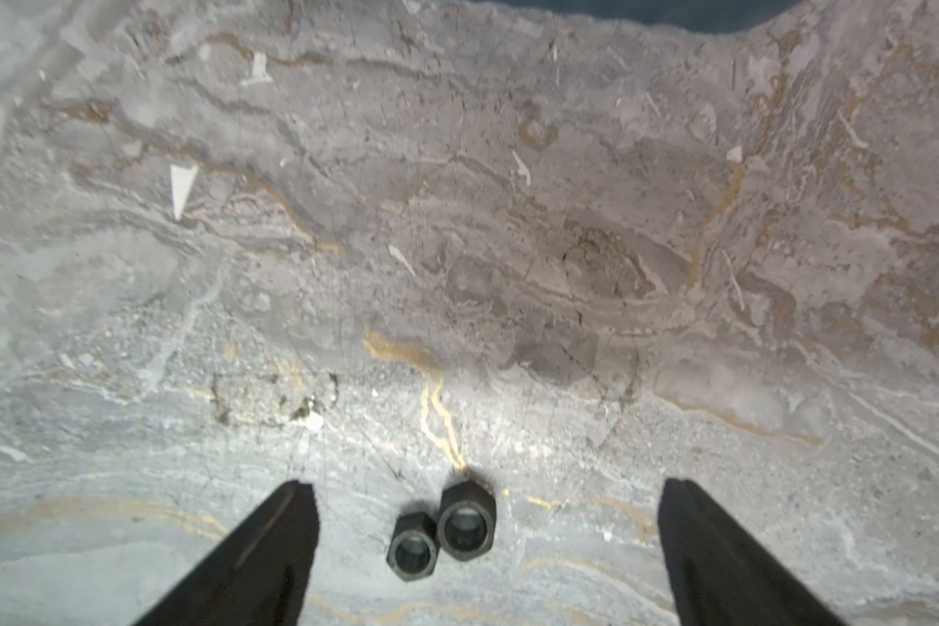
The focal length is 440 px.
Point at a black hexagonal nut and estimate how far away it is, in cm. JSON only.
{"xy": [466, 511], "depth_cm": 16.6}
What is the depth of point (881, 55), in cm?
16.9
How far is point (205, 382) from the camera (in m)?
0.167
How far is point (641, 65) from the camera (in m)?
0.167
